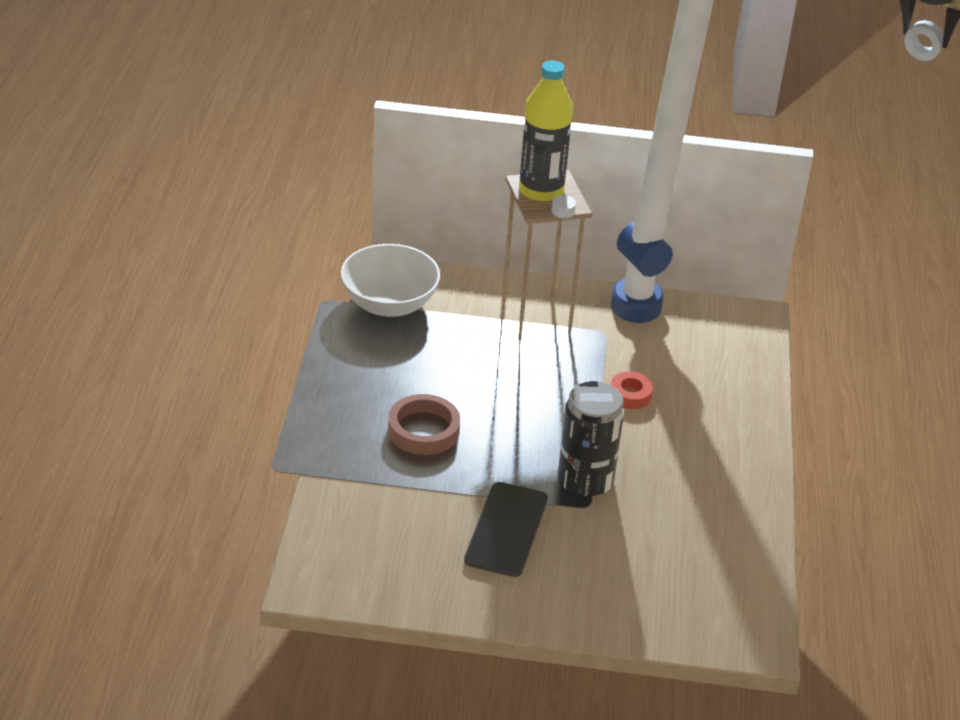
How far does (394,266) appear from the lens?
8.914 feet

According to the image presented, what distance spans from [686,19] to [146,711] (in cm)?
149.4

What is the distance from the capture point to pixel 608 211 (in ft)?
9.374

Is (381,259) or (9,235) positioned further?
(9,235)

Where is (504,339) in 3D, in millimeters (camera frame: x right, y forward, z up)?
(36, 2633, 30)

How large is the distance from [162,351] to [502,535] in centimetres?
163.9

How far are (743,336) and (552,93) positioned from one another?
507mm

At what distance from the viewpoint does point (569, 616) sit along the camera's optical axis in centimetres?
221.7

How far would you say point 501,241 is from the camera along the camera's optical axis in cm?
291.9

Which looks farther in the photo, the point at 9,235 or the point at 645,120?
the point at 645,120

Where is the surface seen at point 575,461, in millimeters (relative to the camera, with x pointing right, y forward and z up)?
(126, 2344, -134)

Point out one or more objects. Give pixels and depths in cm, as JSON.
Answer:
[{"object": "bottle", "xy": [546, 136], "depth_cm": 245.3}, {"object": "phone", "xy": [506, 529], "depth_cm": 231.5}]

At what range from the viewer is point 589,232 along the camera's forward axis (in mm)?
2887

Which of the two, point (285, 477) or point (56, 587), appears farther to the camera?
point (285, 477)

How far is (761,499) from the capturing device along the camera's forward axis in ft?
7.878

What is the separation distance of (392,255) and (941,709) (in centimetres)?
129.2

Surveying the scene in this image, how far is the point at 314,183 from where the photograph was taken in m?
4.286

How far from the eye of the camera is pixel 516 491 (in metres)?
2.372
